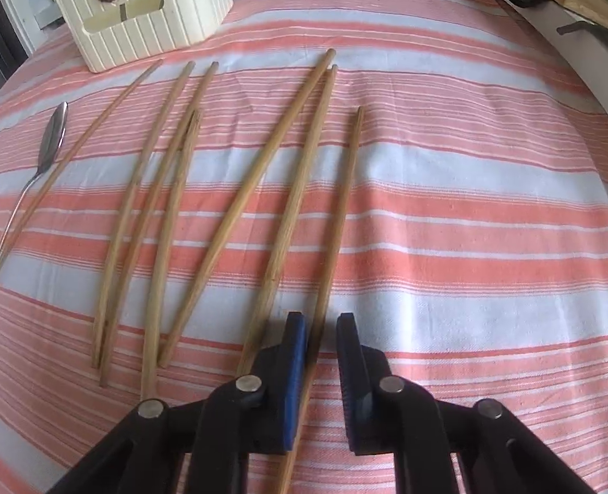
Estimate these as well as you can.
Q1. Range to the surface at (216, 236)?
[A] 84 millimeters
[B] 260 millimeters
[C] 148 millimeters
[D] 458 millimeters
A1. C

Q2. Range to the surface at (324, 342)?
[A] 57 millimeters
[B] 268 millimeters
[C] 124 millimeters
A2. C

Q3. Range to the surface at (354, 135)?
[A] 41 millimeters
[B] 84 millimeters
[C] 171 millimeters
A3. C

